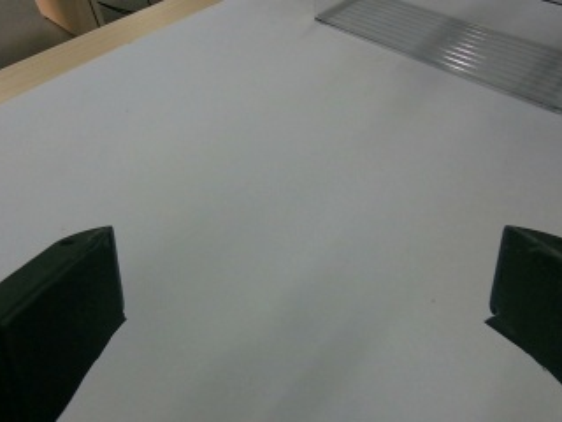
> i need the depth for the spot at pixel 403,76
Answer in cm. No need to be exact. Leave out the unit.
34
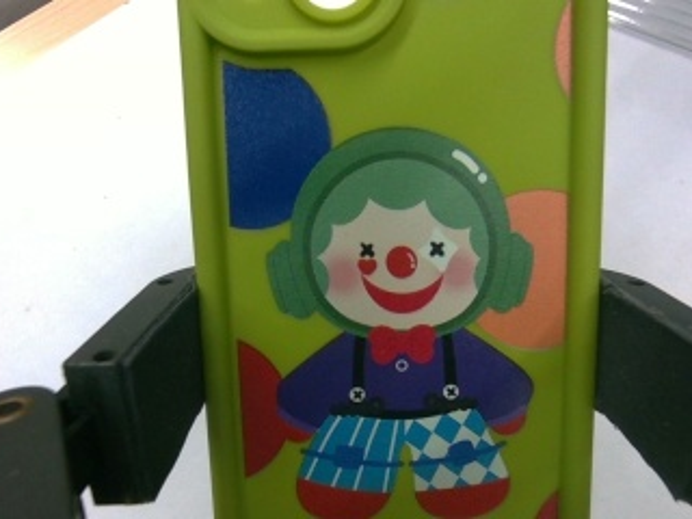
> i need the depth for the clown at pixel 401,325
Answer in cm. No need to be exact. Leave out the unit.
8
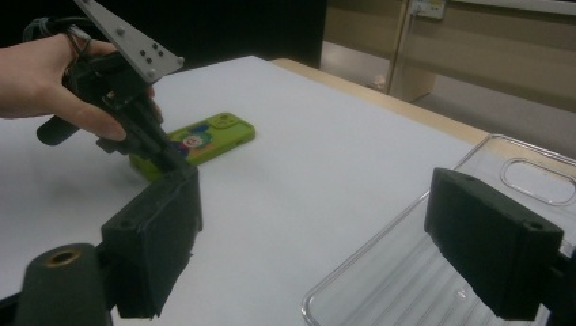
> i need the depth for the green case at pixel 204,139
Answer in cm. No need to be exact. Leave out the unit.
38
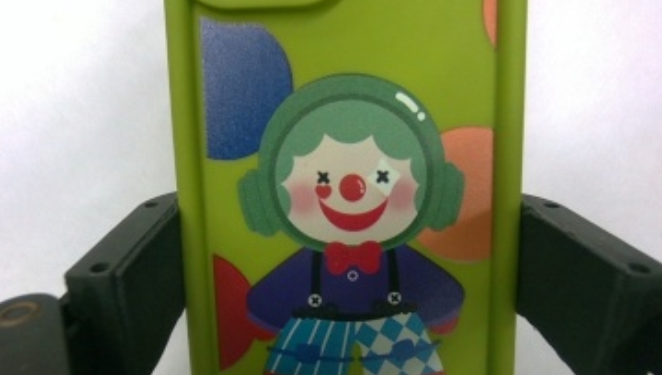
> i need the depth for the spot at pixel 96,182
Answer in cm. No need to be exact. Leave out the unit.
13
